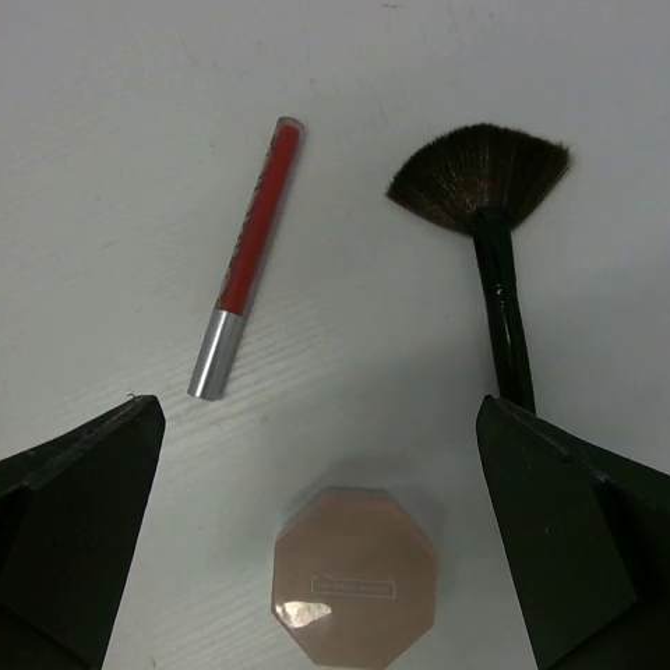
If the silver-capped lip tube at <244, 279> stays put and the pink octagonal compact at <356, 579> is nudged so they touch, which way is the pink octagonal compact at <356, 579> nudged, left or right, as the camera sees it? left
Which side of the frame, left or right, would you cut away to lose the silver-capped lip tube at <244, 279> while keeping the fan brush at <489, 210>? left
If the image were rotated 90 degrees counterclockwise, would the pink octagonal compact at <356, 579> be below or above the fan brush at <489, 210>? below
